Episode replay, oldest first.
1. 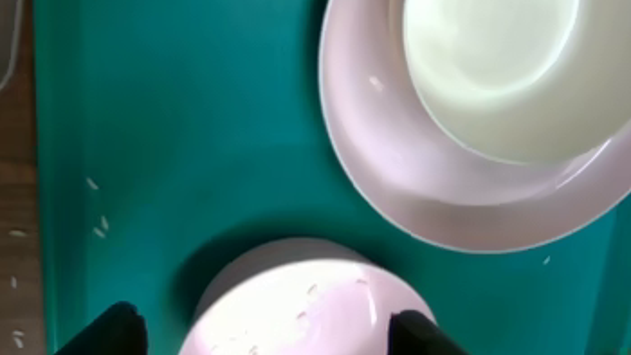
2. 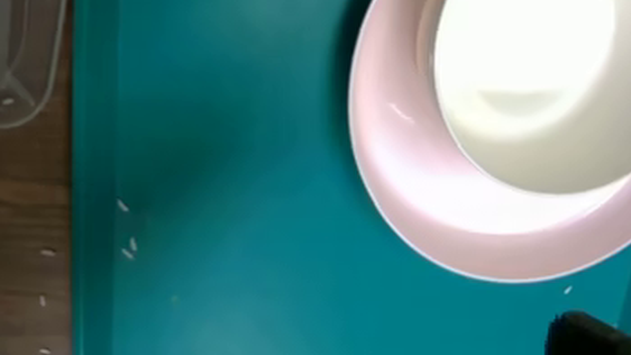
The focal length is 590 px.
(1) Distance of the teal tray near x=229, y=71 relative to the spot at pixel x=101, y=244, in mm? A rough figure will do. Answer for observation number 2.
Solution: 98
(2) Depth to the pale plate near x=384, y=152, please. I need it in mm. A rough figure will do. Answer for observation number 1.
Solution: 278
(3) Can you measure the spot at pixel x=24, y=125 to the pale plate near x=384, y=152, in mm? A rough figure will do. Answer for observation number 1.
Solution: 162
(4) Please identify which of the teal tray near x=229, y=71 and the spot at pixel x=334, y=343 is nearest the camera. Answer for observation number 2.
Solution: teal tray near x=229, y=71
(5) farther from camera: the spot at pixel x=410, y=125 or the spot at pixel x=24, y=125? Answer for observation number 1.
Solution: spot at pixel x=410, y=125
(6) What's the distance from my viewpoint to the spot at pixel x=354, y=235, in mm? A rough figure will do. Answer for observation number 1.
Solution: 296
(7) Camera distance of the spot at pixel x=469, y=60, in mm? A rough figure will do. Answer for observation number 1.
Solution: 277
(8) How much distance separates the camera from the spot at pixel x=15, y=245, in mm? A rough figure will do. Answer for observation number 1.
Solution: 258
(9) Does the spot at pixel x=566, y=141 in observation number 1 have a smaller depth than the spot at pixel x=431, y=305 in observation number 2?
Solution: yep
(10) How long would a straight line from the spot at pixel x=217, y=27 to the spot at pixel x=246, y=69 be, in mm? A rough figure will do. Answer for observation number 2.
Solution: 22
